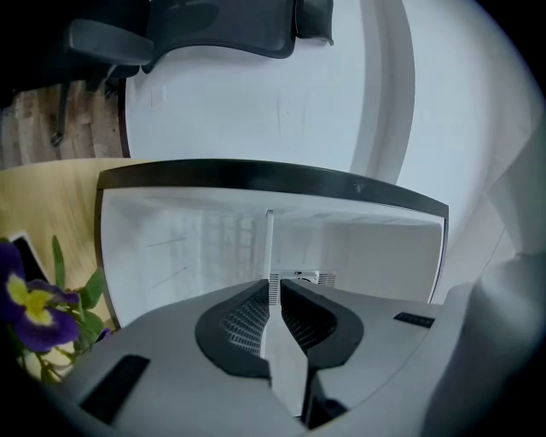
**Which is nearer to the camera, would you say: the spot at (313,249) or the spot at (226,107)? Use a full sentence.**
Of the spot at (313,249) and the spot at (226,107), the one in front from the camera's view is the spot at (313,249).

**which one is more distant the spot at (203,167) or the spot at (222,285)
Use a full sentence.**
Of the spot at (203,167) and the spot at (222,285), the camera is farther from the spot at (222,285).

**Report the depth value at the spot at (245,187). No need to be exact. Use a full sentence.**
As far as I can tell, the spot at (245,187) is 8 centimeters from the camera.

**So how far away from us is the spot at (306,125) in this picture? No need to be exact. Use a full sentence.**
The estimated depth of the spot at (306,125) from the camera is 44 centimeters.

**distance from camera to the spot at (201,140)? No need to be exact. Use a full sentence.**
The z-distance from the camera to the spot at (201,140) is 46 centimeters.

